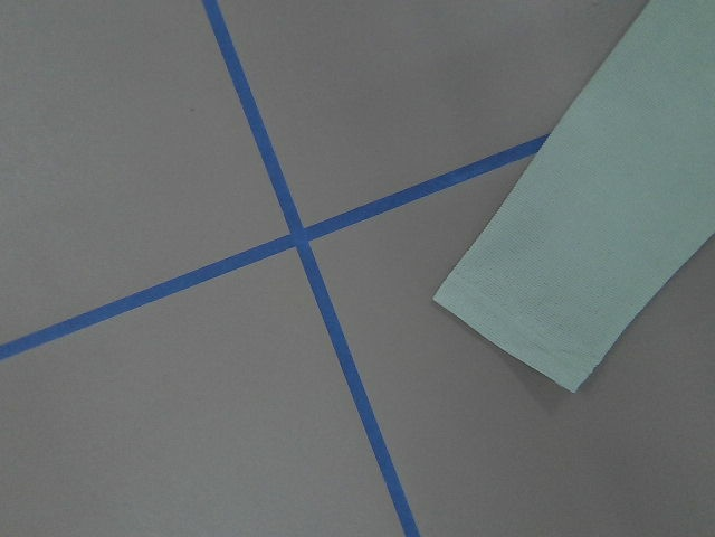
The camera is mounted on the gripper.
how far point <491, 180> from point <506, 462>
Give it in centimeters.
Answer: approx. 20 cm
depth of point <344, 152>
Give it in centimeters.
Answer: approx. 37 cm
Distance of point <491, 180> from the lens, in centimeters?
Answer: approx. 37 cm
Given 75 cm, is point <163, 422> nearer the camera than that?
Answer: yep
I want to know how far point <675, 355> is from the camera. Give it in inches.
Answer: approx. 15 in
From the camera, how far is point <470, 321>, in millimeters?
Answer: approx. 368 mm
